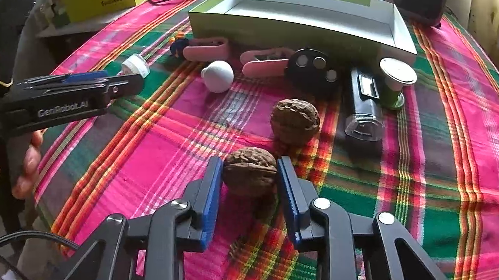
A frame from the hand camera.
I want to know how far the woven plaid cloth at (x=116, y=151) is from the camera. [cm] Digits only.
14.5
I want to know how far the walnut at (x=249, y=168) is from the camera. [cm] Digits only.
10.6
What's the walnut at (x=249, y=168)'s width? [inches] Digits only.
1.1
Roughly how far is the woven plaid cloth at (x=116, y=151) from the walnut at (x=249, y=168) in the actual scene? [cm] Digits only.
11.0
